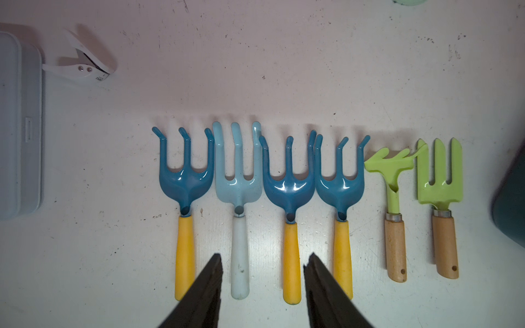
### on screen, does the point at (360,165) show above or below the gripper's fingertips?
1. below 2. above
2

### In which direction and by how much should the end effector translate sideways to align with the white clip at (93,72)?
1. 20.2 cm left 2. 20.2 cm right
1

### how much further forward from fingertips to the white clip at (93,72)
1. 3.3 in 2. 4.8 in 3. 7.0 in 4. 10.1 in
3

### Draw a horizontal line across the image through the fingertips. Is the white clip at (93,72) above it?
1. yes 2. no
1

